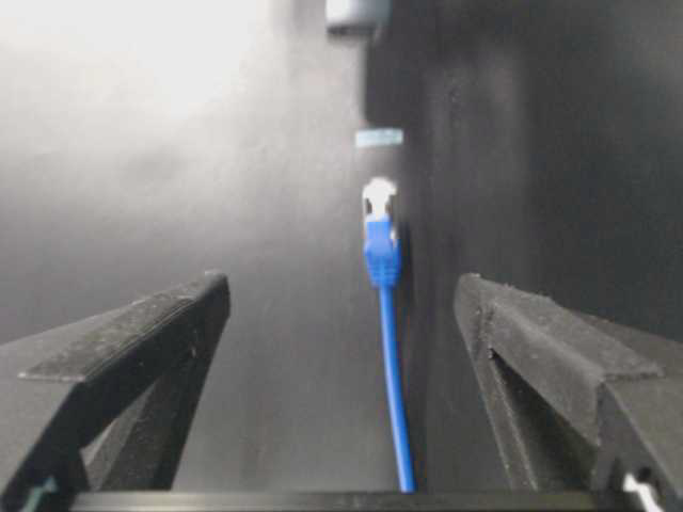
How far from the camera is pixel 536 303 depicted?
12.7cm

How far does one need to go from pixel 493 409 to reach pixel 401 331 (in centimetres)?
10.3

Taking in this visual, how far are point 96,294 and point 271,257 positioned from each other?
6.7 centimetres

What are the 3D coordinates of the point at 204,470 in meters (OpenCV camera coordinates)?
(-0.046, 0.071, 0.241)

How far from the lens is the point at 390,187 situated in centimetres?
24.3

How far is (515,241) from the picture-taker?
0.812 feet

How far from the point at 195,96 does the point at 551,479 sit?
0.681 ft

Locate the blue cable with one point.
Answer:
(390, 363)

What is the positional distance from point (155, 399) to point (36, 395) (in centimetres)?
4.6

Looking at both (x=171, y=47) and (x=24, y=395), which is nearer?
(x=24, y=395)

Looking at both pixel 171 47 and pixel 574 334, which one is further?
pixel 171 47

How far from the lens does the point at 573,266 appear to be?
24.3 centimetres

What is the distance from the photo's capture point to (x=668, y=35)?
0.851ft

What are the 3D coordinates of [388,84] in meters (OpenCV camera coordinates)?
(0.020, -0.070, 0.266)

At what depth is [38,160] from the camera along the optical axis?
275 millimetres

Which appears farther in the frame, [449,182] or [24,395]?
[449,182]

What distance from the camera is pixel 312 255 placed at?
25.4 cm

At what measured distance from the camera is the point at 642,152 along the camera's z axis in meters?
0.250

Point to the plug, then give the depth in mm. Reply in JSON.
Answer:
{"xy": [379, 198], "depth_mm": 240}
